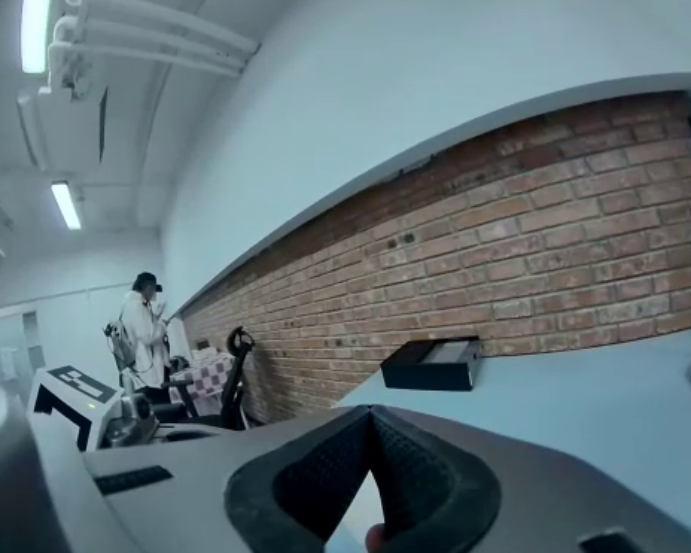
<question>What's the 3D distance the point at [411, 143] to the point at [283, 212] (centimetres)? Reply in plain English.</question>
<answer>The direct distance between the point at [411, 143] and the point at [283, 212] works out to 61.8 centimetres.</answer>
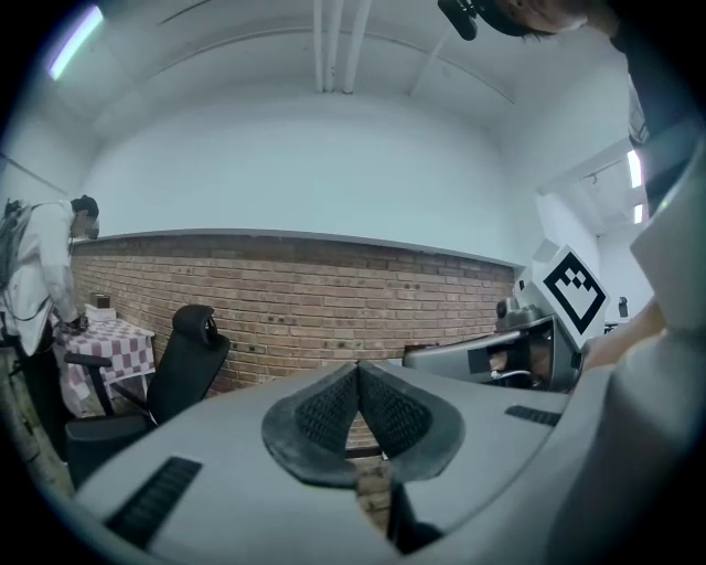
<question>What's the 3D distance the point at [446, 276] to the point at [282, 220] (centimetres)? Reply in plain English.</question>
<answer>The direct distance between the point at [446, 276] and the point at [282, 220] works out to 105.7 centimetres.</answer>
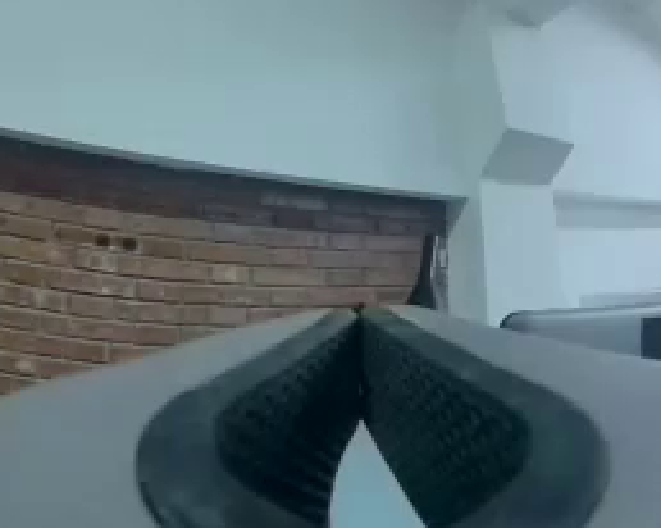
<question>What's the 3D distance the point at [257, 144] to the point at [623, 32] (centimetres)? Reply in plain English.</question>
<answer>The direct distance between the point at [257, 144] and the point at [623, 32] works out to 278.1 centimetres.</answer>
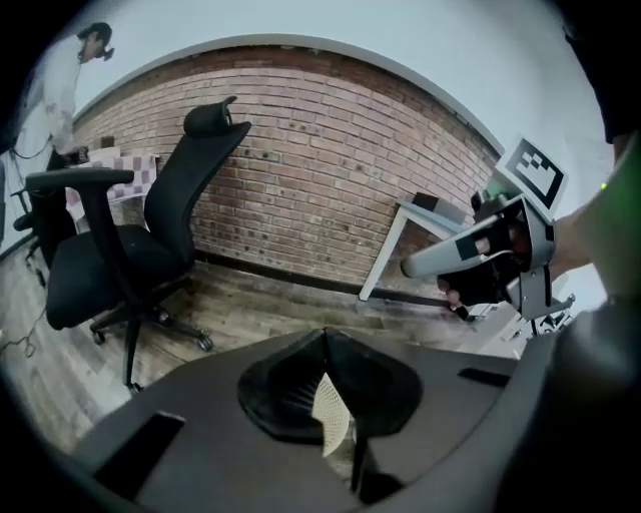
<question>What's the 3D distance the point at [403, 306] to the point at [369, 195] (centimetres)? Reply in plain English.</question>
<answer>The direct distance between the point at [403, 306] and the point at [369, 195] works out to 95.6 centimetres.</answer>
